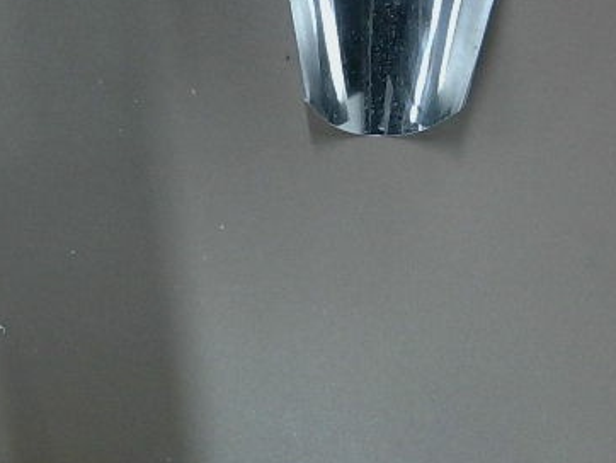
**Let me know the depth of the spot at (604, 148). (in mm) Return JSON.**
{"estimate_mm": 358}

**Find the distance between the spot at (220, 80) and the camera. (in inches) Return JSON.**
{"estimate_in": 14}

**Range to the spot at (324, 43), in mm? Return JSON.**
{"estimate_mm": 342}

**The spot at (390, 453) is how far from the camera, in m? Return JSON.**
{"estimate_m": 0.37}

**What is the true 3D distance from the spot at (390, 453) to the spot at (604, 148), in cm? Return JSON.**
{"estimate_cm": 17}

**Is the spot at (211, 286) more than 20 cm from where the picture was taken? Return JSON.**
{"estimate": true}

